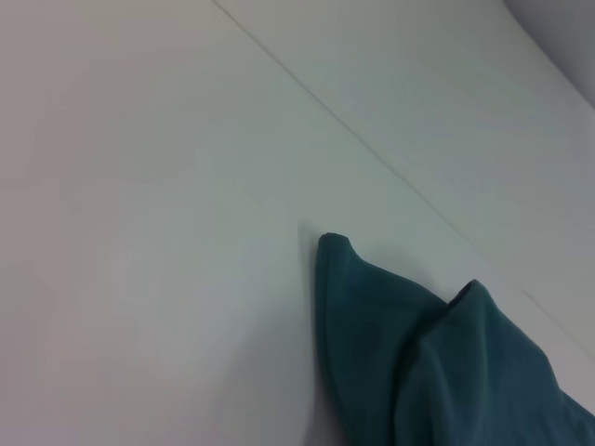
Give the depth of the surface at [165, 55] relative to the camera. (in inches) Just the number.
10.6
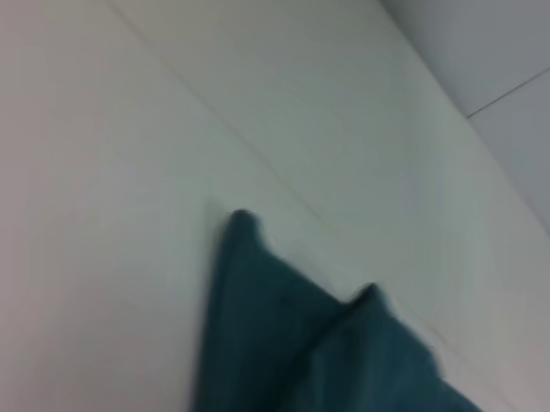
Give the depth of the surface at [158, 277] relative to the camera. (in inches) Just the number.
8.7
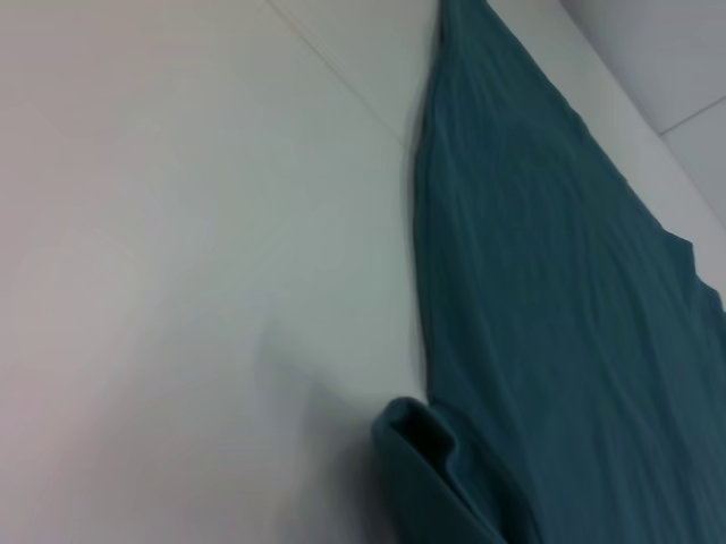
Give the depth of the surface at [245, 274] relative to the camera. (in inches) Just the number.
8.4
